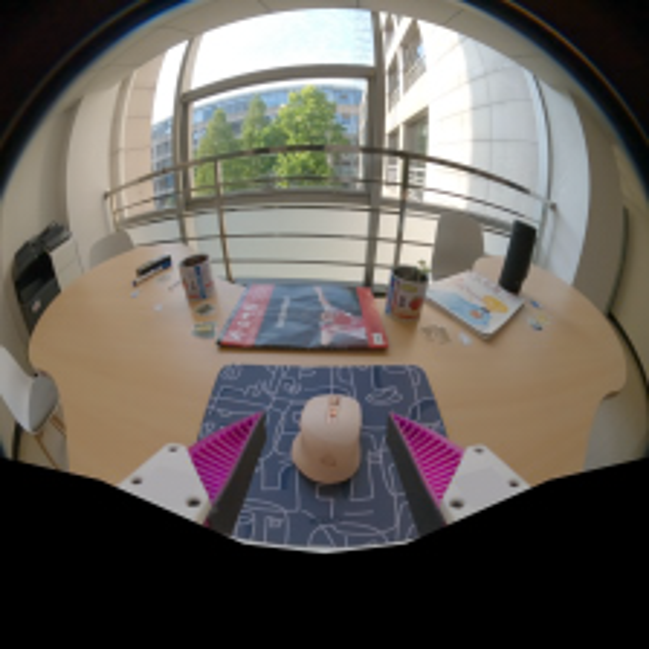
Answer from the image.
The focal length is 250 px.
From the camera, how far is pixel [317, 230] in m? Roughly 1.8m from the viewpoint.
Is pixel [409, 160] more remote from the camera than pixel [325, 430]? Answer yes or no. yes
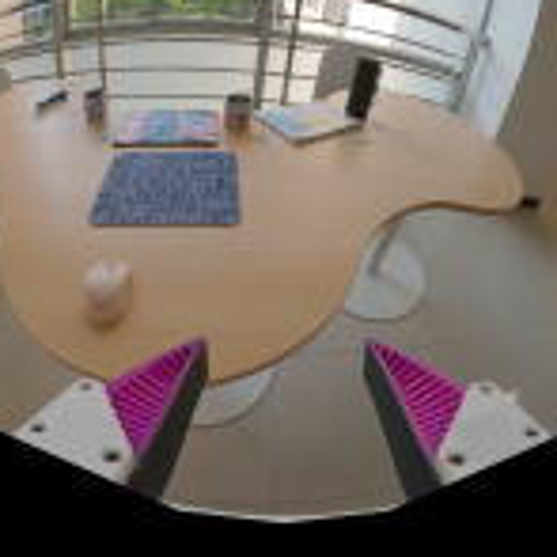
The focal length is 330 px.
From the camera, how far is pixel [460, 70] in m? Roughly 1.9m from the viewpoint.
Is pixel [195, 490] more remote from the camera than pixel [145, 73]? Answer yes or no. no
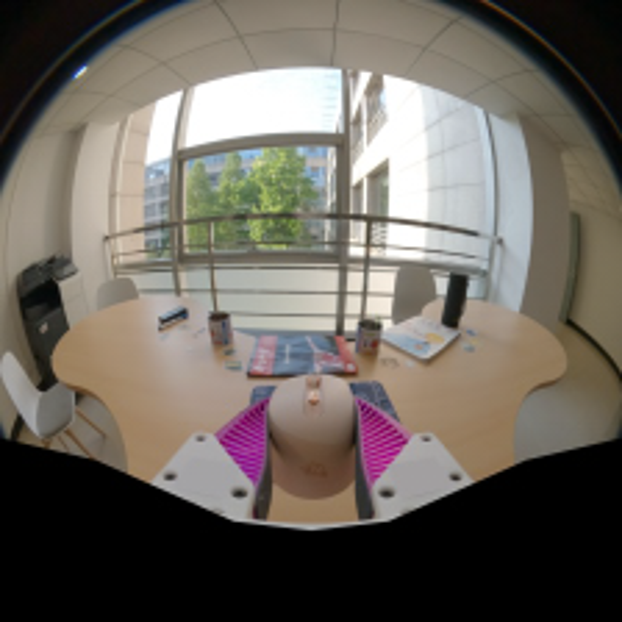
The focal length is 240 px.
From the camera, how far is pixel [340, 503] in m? Roughly 0.3m from the viewpoint.
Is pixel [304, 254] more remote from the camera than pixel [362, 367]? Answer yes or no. yes
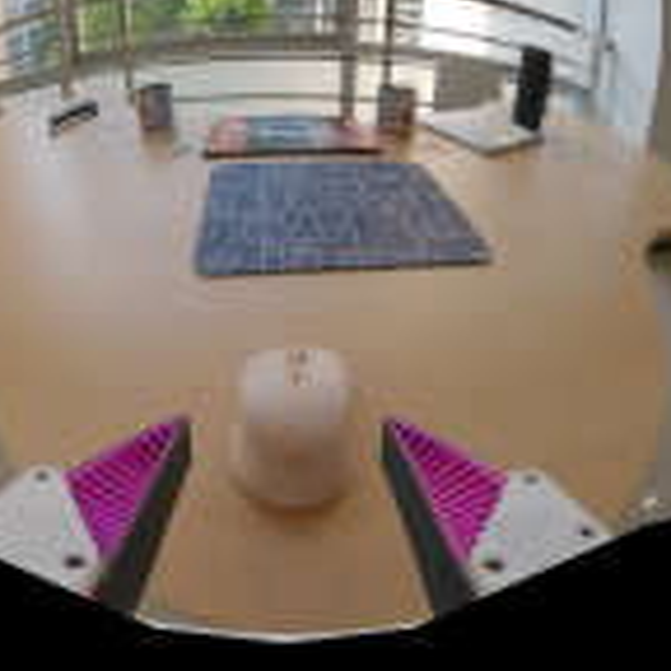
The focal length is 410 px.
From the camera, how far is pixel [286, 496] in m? Roughly 0.2m from the viewpoint.
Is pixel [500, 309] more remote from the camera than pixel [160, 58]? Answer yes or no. no
